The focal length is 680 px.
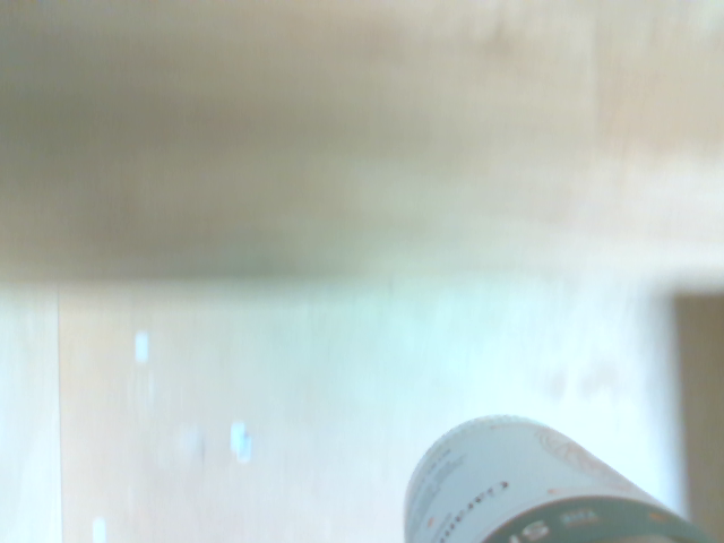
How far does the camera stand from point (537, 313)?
430 mm

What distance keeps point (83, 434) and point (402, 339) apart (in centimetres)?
20.6

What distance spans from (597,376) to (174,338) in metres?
0.265

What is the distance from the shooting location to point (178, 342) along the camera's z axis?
43.0 cm

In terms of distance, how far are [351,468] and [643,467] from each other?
18.0 centimetres

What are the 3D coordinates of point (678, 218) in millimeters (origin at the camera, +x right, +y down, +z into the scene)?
(181, -27, 398)

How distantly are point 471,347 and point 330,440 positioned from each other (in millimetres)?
105

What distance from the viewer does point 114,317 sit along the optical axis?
430 mm

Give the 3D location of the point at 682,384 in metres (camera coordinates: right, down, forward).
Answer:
(0.198, 0.074, 0.429)

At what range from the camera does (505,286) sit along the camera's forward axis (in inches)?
16.91

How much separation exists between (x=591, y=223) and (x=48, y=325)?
13.01 inches

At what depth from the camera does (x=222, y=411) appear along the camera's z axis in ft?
1.408

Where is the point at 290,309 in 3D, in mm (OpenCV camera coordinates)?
(-46, 28, 430)

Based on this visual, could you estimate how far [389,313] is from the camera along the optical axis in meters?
0.430

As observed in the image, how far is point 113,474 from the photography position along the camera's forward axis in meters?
0.428

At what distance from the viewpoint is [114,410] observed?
1.407ft

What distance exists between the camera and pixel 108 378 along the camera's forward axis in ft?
1.409

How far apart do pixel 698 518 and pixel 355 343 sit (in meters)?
0.238
